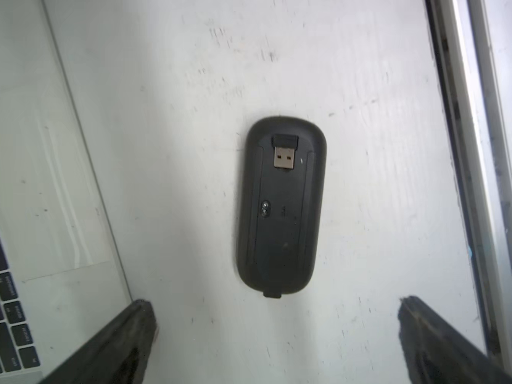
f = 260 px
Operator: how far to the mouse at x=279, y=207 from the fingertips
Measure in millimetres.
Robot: 72 millimetres
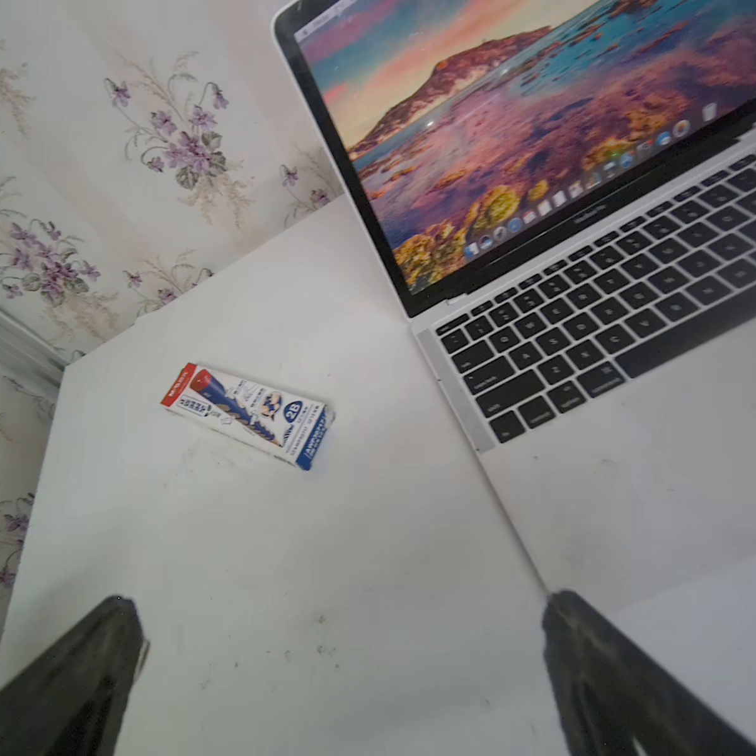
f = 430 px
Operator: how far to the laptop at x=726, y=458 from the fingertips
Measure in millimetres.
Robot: 221 millimetres
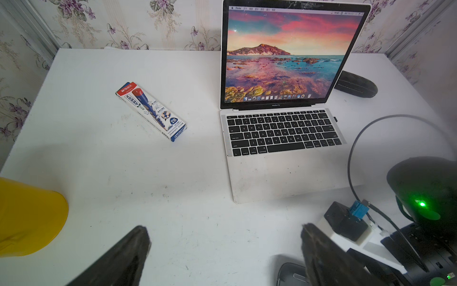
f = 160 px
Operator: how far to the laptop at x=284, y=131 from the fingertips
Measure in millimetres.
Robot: 341 millimetres
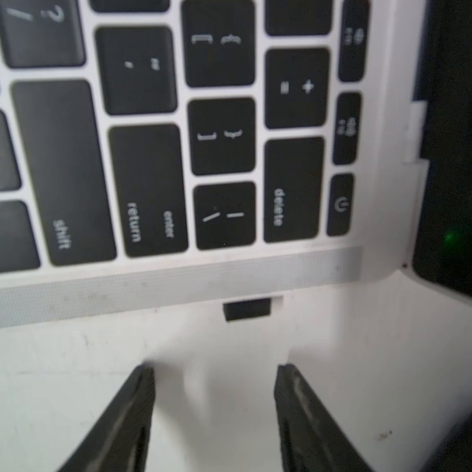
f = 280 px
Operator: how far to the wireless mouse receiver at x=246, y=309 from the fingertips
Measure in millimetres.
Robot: 27 millimetres
